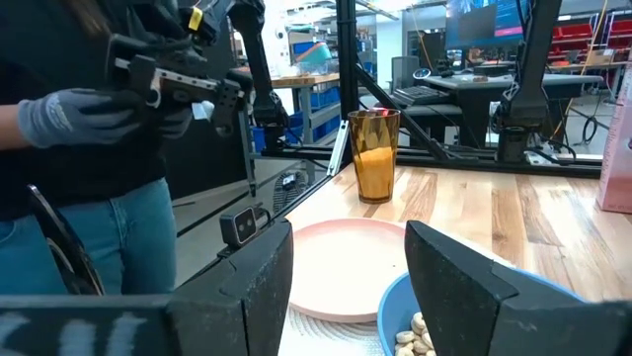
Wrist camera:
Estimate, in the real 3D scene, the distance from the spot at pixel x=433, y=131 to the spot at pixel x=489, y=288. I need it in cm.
Roughly 137.6 cm.

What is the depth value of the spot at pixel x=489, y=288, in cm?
Roughly 6.2 cm.

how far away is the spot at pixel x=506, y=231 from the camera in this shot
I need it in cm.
Roughly 47.0 cm.

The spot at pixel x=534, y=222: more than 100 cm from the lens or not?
No.

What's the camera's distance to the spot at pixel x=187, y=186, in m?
Roughly 3.381 m.

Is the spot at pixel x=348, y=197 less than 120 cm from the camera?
Yes.

